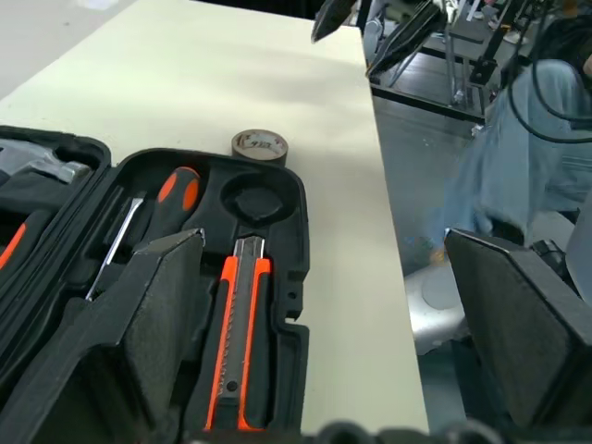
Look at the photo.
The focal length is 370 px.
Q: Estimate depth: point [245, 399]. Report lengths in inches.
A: 7.1 inches
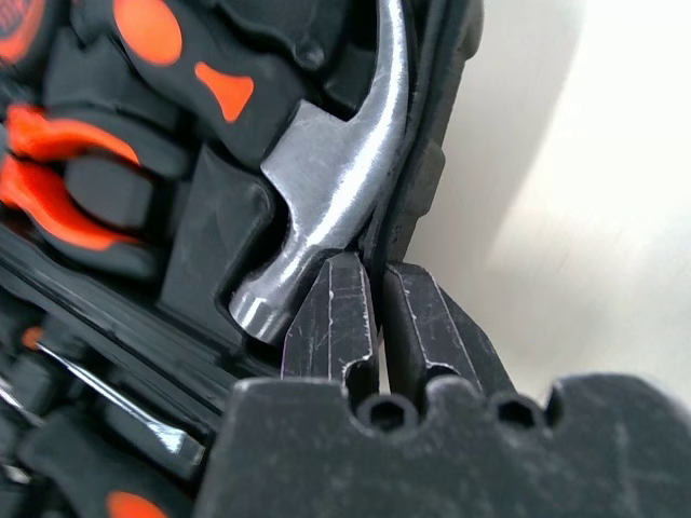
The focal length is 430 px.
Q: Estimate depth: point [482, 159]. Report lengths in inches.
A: 5.4 inches
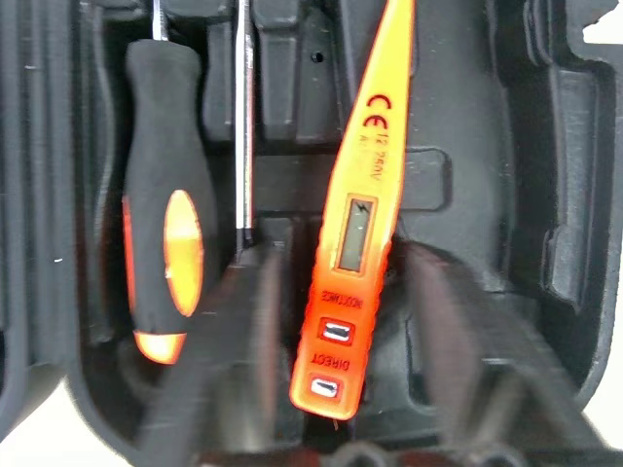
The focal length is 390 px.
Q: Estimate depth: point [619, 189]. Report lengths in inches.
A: 3.9 inches
